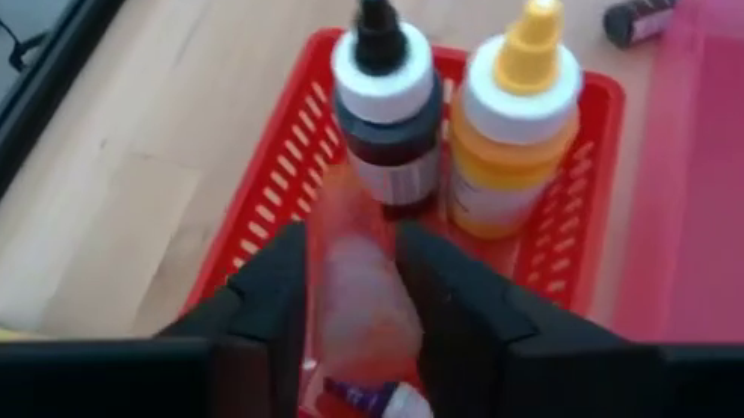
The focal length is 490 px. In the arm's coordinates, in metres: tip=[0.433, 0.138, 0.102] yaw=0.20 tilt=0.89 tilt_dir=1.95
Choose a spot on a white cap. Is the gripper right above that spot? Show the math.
White cap: pixel (356, 305)
Going straight down, the gripper lands at: (384, 321)
Gap right in the image ~ 0.003 m
Gap up in the image ~ -0.018 m (measured parallel to the ground, though from here the point appears above the landing spot)
Image right, in the arm's axes = (cos(yaw), sin(yaw)) = (cos(0.20), sin(0.20)) = (0.980, 0.199)
Image up, in the arm's axes = (-sin(yaw), cos(yaw)) = (-0.199, 0.980)
Move = gap right * image right + gap up * image up = 0.003 * (0.980, 0.199) + (-0.018) * (-0.199, 0.980) = (0.007, -0.017) m
Goal = tip + move = (0.433, 0.138) + (0.007, -0.017) = (0.440, 0.121) m
Distance to move = sqrt(0.007**2 + (-0.017)**2) = 0.018 m
Lined up (within 0.02 m)? 0.018 < 0.02, so yes
